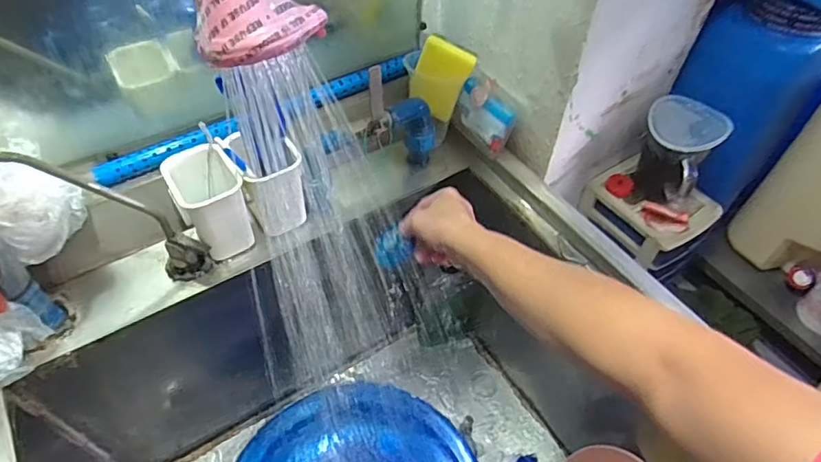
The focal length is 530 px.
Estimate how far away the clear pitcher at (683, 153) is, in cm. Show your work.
Opposite edges: (708, 105), (643, 199)
Real size: about 16.6 cm
Size in the image = sqrt((708 - 643)^2 + (199 - 105)^2) = 114 px
Distance = focal length * real size / size in the image = 530 * 16.6 / 114 = 77.2 cm
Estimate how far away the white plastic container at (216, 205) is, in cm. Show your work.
Opposite edges: (187, 149), (240, 254)
Real size: about 13.9 cm
Size in the image = sqrt((240 - 187)^2 + (254 - 149)^2) = 118 px
Distance = focal length * real size / size in the image = 530 * 13.9 / 118 = 62.4 cm
